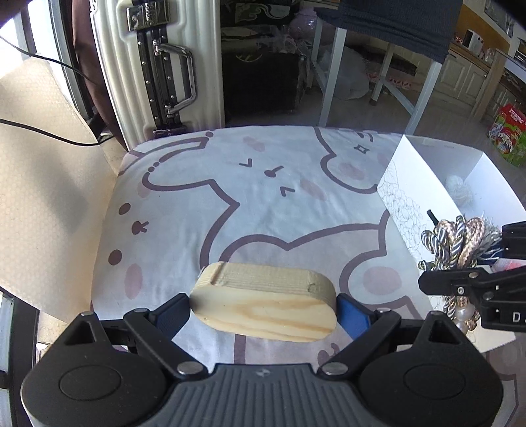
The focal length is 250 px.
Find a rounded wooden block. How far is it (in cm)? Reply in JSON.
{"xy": [263, 303], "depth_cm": 13.0}
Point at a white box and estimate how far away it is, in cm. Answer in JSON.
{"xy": [414, 184], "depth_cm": 28.6}
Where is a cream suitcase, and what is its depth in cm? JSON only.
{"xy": [154, 62], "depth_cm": 32.1}
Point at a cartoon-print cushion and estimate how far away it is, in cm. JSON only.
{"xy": [249, 204], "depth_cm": 35.4}
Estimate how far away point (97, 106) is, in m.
0.394
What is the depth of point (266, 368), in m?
0.060
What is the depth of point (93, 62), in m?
0.309
